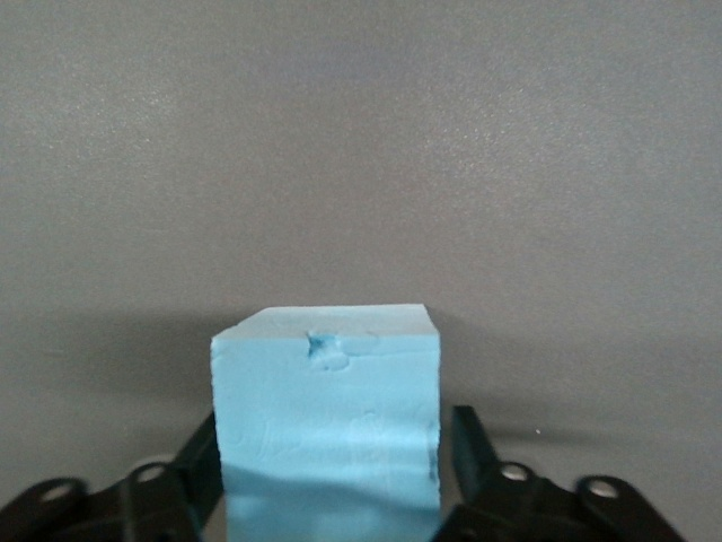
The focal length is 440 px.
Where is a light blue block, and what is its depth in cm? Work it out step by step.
Location: (327, 390)
Opposite edges: (217, 423), (438, 423)
Span in pixels = 438 − 217 = 221 px
Physical span ≈ 5.4 cm
Distance from the camera = focal length × physical span ÷ span in pixels = 440 × 5.4 ÷ 221 = 10.8 cm
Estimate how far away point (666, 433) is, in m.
0.17
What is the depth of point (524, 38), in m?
0.16
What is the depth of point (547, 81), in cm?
16.3
